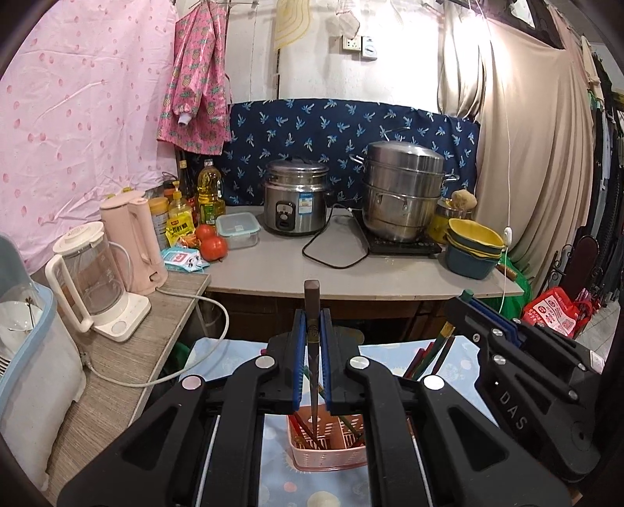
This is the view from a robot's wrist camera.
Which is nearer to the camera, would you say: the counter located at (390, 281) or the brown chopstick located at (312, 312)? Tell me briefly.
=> That would be the brown chopstick.
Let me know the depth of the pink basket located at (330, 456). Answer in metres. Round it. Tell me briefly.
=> It's about 0.20 metres away.
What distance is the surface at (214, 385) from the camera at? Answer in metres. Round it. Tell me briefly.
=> Roughly 0.07 metres.
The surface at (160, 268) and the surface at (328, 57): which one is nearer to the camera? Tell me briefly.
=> Looks like the surface at (160, 268).
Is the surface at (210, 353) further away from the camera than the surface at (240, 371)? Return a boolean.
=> true
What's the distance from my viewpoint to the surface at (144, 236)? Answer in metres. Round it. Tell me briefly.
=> About 0.43 metres from the camera.
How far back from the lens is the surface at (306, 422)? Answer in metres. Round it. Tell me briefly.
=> About 0.25 metres from the camera.
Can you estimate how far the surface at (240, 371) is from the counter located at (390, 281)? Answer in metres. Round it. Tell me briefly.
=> 0.64 metres or so.
